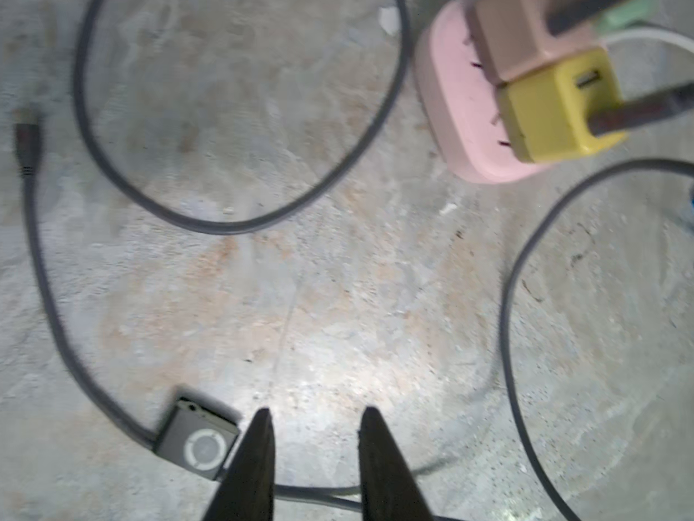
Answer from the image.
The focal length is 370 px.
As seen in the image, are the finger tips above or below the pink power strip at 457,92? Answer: Below.
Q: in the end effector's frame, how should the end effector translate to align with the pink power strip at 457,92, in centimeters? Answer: Right by 7.6 centimeters / up by 5.0 centimeters.
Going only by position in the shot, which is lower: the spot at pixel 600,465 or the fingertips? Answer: The spot at pixel 600,465.
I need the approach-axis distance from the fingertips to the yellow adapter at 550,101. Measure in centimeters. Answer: 10.4 centimeters.
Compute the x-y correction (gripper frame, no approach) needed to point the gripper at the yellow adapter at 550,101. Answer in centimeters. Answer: Right by 10.4 centimeters / up by 5.4 centimeters.
